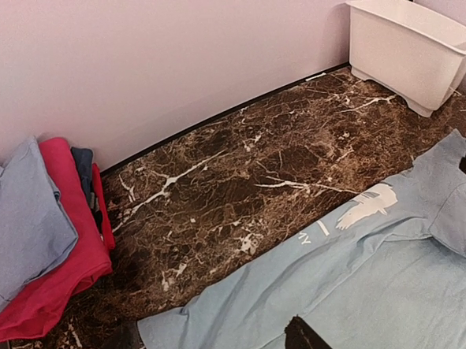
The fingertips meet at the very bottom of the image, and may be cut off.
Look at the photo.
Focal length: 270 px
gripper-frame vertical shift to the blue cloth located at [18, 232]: Down by 5 cm
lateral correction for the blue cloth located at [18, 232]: Left
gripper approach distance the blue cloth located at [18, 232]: 14 cm
